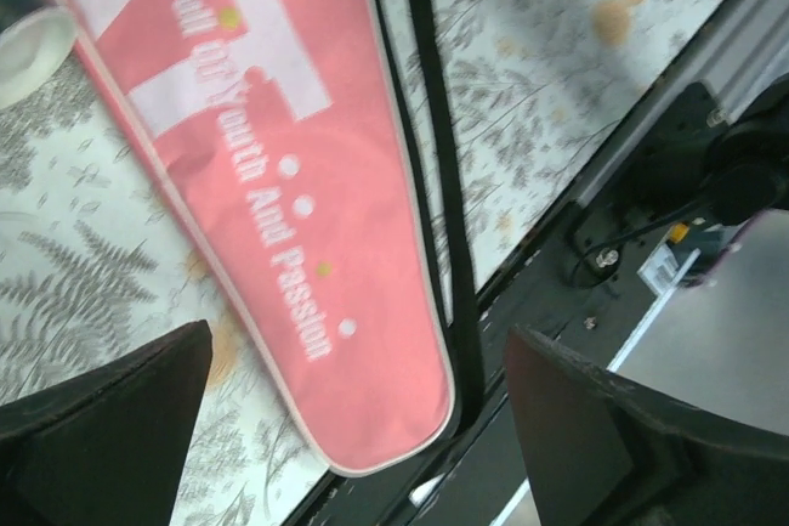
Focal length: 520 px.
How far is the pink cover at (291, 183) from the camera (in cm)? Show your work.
True size ≈ 13.8 cm
Edge pixels: (189, 234), (398, 130)
Size in the image = √((398 - 189)² + (234 - 130)²) = 233 px
Depth = focal length × true size / size in the image = 520 × 13.8 / 233 = 30.8 cm
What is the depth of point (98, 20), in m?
0.279
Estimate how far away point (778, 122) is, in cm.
31.4
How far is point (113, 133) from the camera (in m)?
0.298
